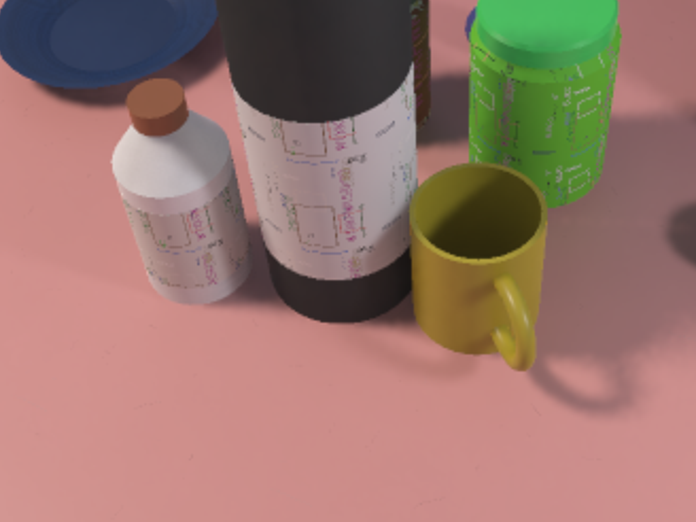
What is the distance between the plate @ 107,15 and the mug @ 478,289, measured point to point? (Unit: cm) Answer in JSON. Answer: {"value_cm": 40.2}
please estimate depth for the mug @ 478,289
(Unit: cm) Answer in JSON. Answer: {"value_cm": 56.4}
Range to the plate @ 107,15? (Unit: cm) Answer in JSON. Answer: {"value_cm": 81.7}
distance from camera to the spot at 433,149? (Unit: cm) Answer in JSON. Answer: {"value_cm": 70.9}
